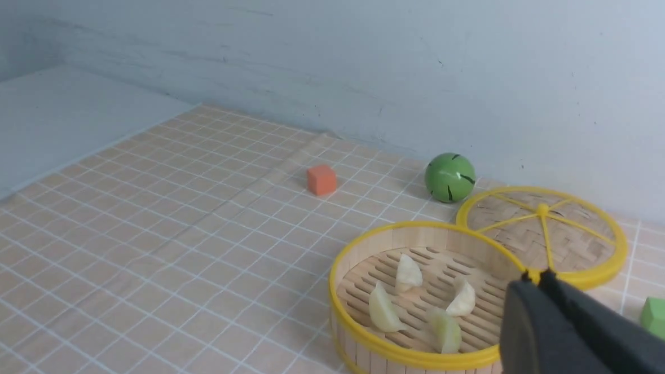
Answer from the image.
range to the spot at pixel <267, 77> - 1083 millimeters
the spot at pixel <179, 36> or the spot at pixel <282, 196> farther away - the spot at pixel <179, 36>
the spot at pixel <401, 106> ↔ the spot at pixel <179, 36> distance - 581 millimeters
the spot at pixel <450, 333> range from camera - 516 millimeters
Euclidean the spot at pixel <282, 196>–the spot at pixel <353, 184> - 122 millimeters
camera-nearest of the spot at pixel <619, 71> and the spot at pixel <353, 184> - the spot at pixel <619, 71>
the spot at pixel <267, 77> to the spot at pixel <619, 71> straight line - 656 millimeters
